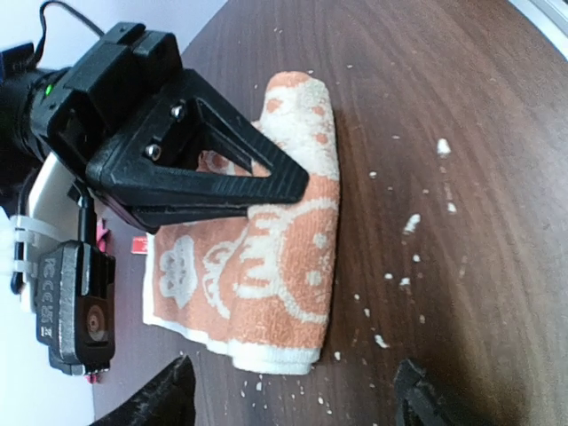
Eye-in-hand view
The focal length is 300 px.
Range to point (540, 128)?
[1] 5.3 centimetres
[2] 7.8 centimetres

[2] 7.8 centimetres

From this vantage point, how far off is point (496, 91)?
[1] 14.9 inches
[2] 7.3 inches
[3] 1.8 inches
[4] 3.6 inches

[4] 3.6 inches

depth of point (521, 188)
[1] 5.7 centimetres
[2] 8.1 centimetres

[2] 8.1 centimetres

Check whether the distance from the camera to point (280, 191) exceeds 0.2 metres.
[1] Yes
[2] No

[2] No

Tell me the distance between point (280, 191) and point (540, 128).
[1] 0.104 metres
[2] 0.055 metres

[1] 0.104 metres

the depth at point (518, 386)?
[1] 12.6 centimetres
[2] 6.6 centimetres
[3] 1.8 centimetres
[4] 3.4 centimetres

[2] 6.6 centimetres

